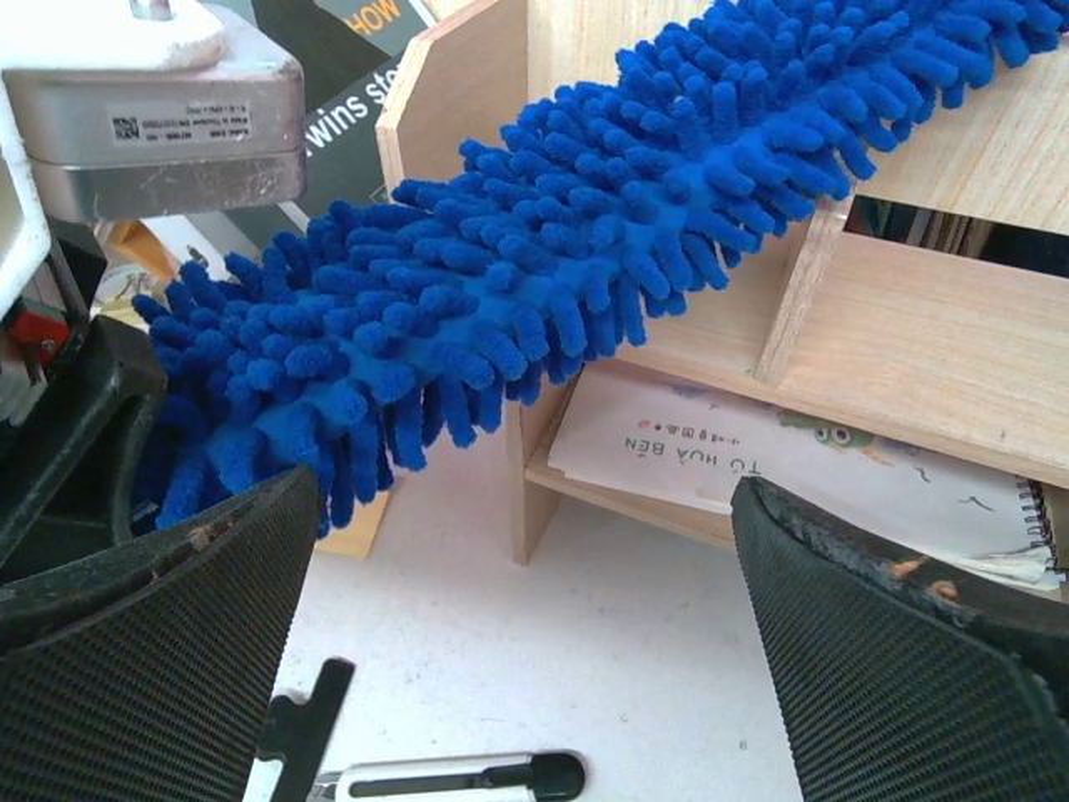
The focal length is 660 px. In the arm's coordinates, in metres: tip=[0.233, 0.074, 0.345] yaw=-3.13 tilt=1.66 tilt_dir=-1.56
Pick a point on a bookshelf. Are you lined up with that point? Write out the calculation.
Bookshelf: at (929, 350)
Spot straight below the gripper: below the picture
Error right in the picture ≈ 0.189 m
Error up in the picture ≈ 0.150 m
Picture right, in the arm's axes = (cos(yaw), sin(yaw)) = (cos(-3.13), sin(-3.13)) = (-1.000, -0.012)
Picture up, in the arm's axes = (-sin(yaw), cos(yaw)) = (0.012, -1.000)
Move = error right × picture right + error up × picture up = 0.189 × (-1.000, -0.012) + 0.150 × (0.012, -1.000) = (-0.187, -0.152) m
New position = tip + move = (0.233, 0.074) + (-0.187, -0.152) = (0.046, -0.078) m
Length of the move = √((-0.187)² + (-0.152)²) = 0.241 m
Lined up (within 0.02 m)? 0.241 ≥ 0.02, so no
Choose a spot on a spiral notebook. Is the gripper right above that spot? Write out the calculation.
Spiral notebook: at (655, 435)
Spot straight below the gripper: below the picture
Error right in the picture ≈ 0.077 m
Error up in the picture ≈ 0.195 m
Picture right, in the arm's axes = (cos(yaw), sin(yaw)) = (cos(-3.13), sin(-3.13)) = (-1.000, -0.012)
Picture up, in the arm's axes = (-sin(yaw), cos(yaw)) = (0.012, -1.000)
Move = error right × picture right + error up × picture up = 0.077 × (-1.000, -0.012) + 0.195 × (0.012, -1.000) = (-0.075, -0.196) m
New position = tip + move = (0.233, 0.074) + (-0.075, -0.196) = (0.158, -0.122) m
Length of the move = √((-0.075)² + (-0.196)²) = 0.210 m
Lined up (within 0.02 m)? 0.210 ≥ 0.02, so no
